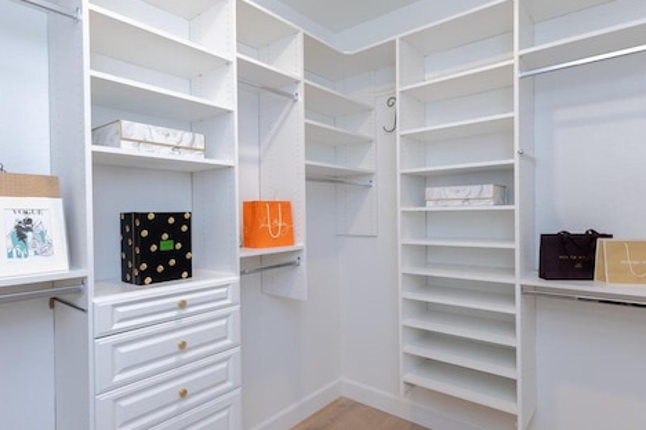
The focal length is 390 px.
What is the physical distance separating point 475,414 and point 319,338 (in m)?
1.09

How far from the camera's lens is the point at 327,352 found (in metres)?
2.89

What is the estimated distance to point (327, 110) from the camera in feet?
9.14

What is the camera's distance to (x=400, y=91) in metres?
2.32

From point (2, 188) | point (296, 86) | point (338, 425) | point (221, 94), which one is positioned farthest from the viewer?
point (338, 425)

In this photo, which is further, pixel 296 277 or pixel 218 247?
pixel 296 277

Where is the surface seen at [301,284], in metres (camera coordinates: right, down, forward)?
(-0.12, 0.39, 2.18)

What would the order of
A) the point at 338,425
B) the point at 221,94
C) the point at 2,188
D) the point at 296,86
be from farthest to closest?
the point at 338,425 > the point at 296,86 > the point at 221,94 > the point at 2,188

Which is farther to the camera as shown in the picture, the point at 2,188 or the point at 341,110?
the point at 341,110

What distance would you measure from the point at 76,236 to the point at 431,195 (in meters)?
1.75

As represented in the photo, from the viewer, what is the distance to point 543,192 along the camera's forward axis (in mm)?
2143

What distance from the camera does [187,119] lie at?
75.1 inches

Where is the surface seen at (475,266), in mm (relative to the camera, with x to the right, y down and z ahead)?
(910, 310, 2362)

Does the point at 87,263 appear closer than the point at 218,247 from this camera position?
Yes

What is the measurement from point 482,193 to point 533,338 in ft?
2.70

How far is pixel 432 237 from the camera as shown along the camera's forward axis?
253 centimetres

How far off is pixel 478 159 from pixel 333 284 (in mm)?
1347

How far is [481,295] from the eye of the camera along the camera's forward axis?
228 cm

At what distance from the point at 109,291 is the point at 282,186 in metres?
1.05

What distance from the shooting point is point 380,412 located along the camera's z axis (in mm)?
2736

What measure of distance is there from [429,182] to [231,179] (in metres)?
1.35

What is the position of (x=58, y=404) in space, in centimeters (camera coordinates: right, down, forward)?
(-103, 74, 149)

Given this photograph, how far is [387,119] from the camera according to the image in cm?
274
